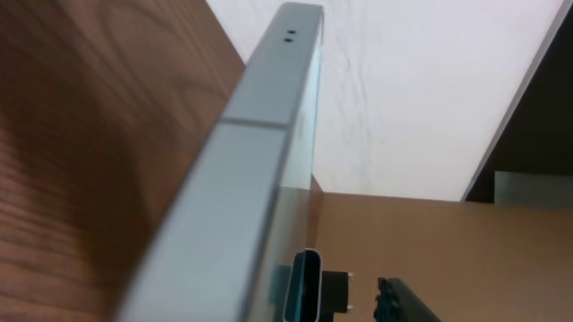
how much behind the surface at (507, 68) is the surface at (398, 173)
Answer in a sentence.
The depth of the surface at (398, 173) exceeds that of the surface at (507, 68) by 385 mm.
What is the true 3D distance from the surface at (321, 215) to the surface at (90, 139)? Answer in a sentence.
In the real scene, the surface at (321, 215) and the surface at (90, 139) are separated by 778 mm, point to point.
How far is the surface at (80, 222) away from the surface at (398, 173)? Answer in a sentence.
Going straight from the surface at (80, 222) to the surface at (398, 173) covers 663 mm.
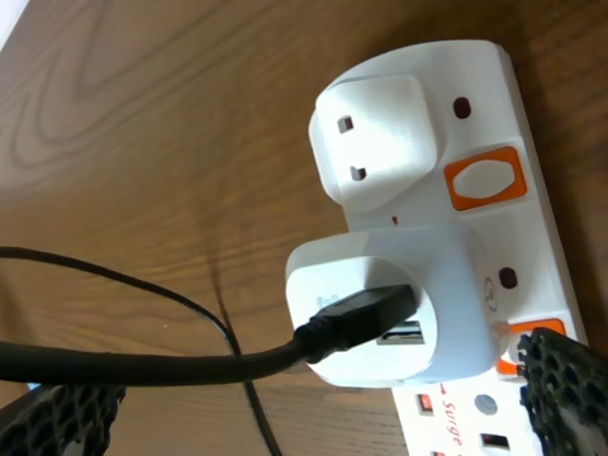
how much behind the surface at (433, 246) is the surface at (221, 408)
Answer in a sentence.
The depth of the surface at (221, 408) exceeds that of the surface at (433, 246) by 170 mm.
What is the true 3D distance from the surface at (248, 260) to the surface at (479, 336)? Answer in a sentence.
In the real scene, the surface at (248, 260) and the surface at (479, 336) are separated by 153 mm, point to point.
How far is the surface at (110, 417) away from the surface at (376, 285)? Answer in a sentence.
Going straight from the surface at (110, 417) to the surface at (376, 285) covers 74 mm.
